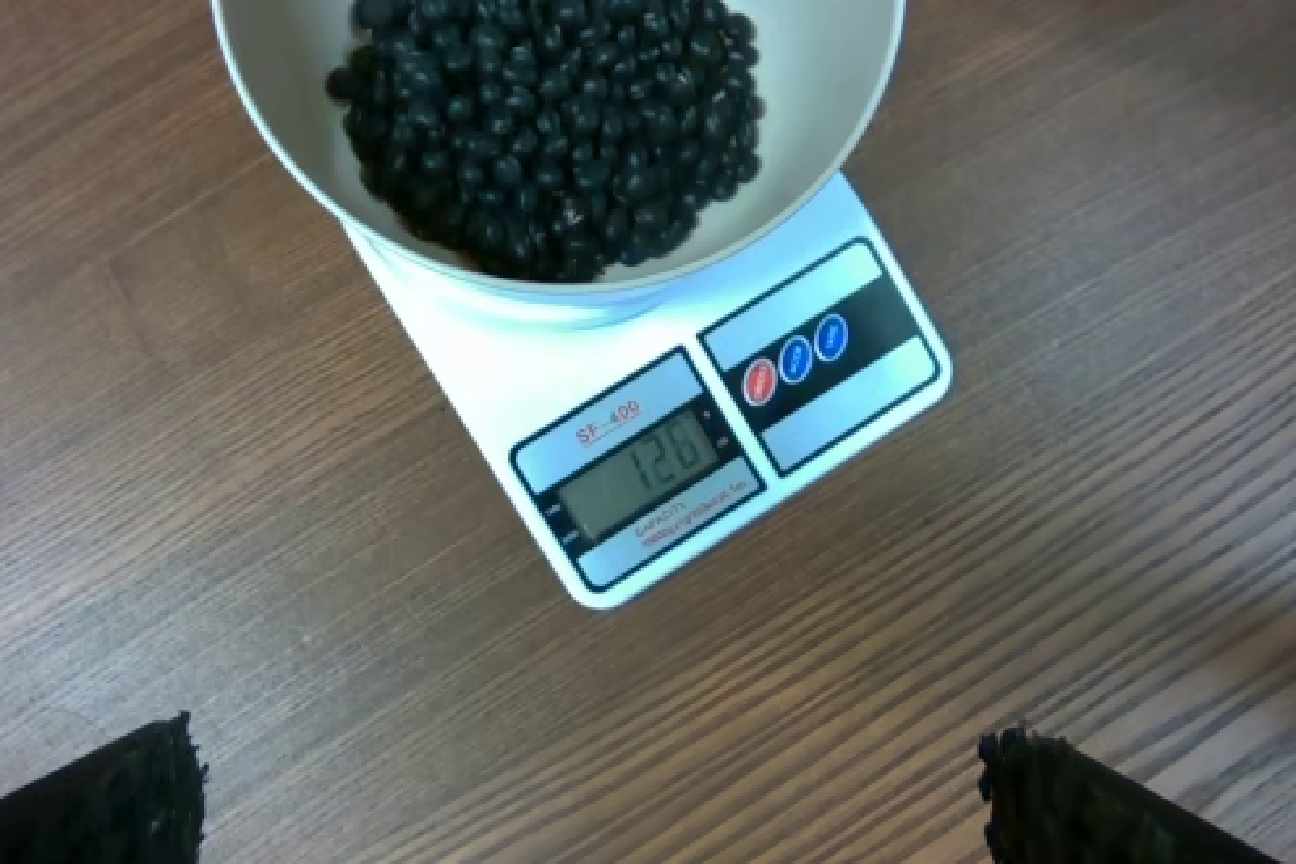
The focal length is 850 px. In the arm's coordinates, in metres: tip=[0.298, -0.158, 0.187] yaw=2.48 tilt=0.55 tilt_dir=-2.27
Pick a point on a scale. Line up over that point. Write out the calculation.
Scale: at (731, 430)
Spot straight below the gripper: (595, 627)
Offset right in the picture ≈ 0.045 m
Offset up in the picture ≈ 0.066 m
Picture right, in the arm's axes = (cos(yaw), sin(yaw)) = (cos(2.48), sin(2.48)) = (-0.789, 0.614)
Picture up, in the arm's axes = (-sin(yaw), cos(yaw)) = (-0.614, -0.789)
Move = offset right × picture right + offset up × picture up = 0.045 × (-0.789, 0.614) + 0.066 × (-0.614, -0.789) = (-0.076, -0.024) m
Target = tip + move = (0.298, -0.158) + (-0.076, -0.024) = (0.222, -0.182) m
Distance to move = √((-0.076)² + (-0.024)²) = 0.080 m
Lined up already (within 0.02 m)? 0.080 ≥ 0.02, so no
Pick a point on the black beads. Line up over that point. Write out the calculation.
Black beads: at (556, 119)
Spot straight below the gripper: (595, 627)
Offset right in the picture ≈ -0.014 m
Offset up in the picture ≈ 0.150 m
Picture right, in the arm's axes = (cos(yaw), sin(yaw)) = (cos(2.48), sin(2.48)) = (-0.789, 0.614)
Picture up, in the arm's axes = (-sin(yaw), cos(yaw)) = (-0.614, -0.789)
Move = offset right × picture right + offset up × picture up = -0.014 × (-0.789, 0.614) + 0.150 × (-0.614, -0.789) = (-0.081, -0.127) m
Target = tip + move = (0.298, -0.158) + (-0.081, -0.127) = (0.217, -0.285) m
Distance to move = √((-0.081)² + (-0.127)²) = 0.151 m
Lined up already (within 0.02 m)? 0.151 ≥ 0.02, so no
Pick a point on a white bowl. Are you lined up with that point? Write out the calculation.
White bowl: at (286, 132)
Spot straight below the gripper: (595, 627)
Offset right in the picture ≈ -0.078 m
Offset up in the picture ≈ 0.127 m
Picture right, in the arm's axes = (cos(yaw), sin(yaw)) = (cos(2.48), sin(2.48)) = (-0.789, 0.614)
Picture up, in the arm's axes = (-sin(yaw), cos(yaw)) = (-0.614, -0.789)
Move = offset right × picture right + offset up × picture up = -0.078 × (-0.789, 0.614) + 0.127 × (-0.614, -0.789) = (-0.016, -0.148) m
Target = tip + move = (0.298, -0.158) + (-0.016, -0.148) = (0.282, -0.306) m
Distance to move = √((-0.016)² + (-0.148)²) = 0.149 m
Lined up (within 0.02 m)? 0.149 ≥ 0.02, so no
